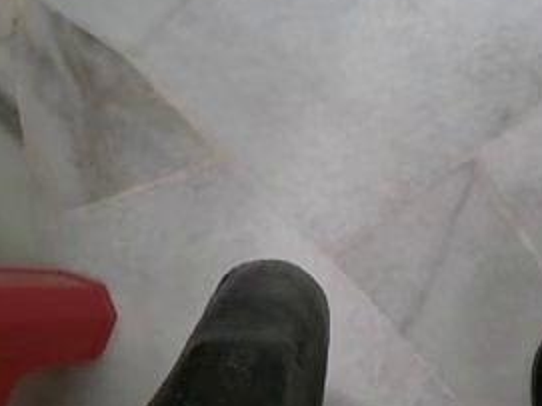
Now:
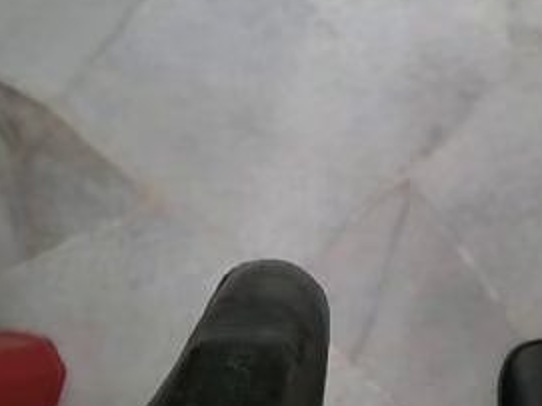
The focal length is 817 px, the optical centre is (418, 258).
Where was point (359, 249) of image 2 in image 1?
[419, 222]
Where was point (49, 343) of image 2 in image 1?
[102, 286]
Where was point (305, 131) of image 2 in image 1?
[376, 101]
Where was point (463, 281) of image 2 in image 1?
[519, 263]
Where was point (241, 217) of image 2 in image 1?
[304, 180]
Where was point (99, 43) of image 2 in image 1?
out of view
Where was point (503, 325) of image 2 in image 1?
out of view
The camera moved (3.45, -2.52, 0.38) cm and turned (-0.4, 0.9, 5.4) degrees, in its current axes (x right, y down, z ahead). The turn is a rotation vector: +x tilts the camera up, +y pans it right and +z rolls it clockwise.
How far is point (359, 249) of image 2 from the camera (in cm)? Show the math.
Same point in image 1: (419, 222)
Lens distortion: small
Without the rotation = (419, 222) rotated by (0.4, -0.9, -5.4) degrees = (403, 217)
Disparity in x = 403 - 359 = 44 px
Pixels from centre = 403 - 418 = -15 px
Depth = (focal length * move right - pixels from centre * move ahead) / disparity = (817 * 3.45 - (-15) * 0.38) / 44 = (2818.65 - (-5.7)) / 44 = 2824.35 / 44 = 64.2 cm
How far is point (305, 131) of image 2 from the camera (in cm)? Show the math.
Same point in image 1: (376, 101)
Lens distortion: small
Without the rotation = (376, 101) rotated by (0.4, -0.9, -5.4) degrees = (348, 100)
Disparity in x = 348 - 305 = 43 px
Pixels from centre = 348 - 418 = -70 px
Depth = (focal length * move right - pixels from centre * move ahead) / disparity = (817 * 3.45 - (-70) * 0.38) / 43 = (2818.65 - (-26.6)) / 43 = 2845.25 / 43 = 66.2 cm
